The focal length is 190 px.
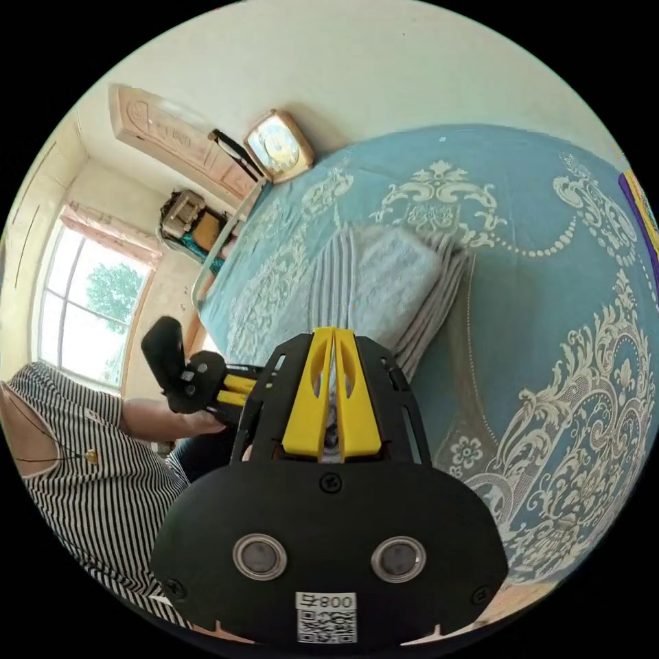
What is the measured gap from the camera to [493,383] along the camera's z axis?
0.545 ft

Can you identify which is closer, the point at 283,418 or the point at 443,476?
the point at 443,476

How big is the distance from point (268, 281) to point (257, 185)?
0.777 meters

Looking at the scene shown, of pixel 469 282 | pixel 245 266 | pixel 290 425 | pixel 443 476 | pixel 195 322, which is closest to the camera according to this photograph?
pixel 443 476

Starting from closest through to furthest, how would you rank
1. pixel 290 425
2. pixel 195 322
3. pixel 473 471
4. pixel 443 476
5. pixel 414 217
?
pixel 443 476
pixel 290 425
pixel 473 471
pixel 414 217
pixel 195 322

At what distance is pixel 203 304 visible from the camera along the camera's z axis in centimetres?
85.6

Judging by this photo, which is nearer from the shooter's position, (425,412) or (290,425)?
(290,425)

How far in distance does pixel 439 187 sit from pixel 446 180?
1.12 inches

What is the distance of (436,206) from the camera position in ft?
0.905

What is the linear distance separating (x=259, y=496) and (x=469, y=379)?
9.16 inches

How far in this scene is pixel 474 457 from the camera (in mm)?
151

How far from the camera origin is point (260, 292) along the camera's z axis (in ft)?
1.708

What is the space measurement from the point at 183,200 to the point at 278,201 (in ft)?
5.327

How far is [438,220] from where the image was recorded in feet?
0.881

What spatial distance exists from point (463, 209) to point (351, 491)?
396mm

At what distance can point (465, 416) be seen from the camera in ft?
0.572

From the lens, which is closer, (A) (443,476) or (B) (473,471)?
(A) (443,476)

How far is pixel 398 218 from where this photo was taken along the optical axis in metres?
0.320

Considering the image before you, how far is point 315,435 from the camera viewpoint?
0.204ft

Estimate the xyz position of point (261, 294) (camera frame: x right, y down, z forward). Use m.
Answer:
(-0.193, -0.110, 0.509)

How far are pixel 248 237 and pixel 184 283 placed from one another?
2308 millimetres

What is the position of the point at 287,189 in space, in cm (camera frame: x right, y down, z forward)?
(-19.7, -66.1, 72.2)

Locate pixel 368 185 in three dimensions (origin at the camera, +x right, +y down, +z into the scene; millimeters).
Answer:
(98, -382, 402)
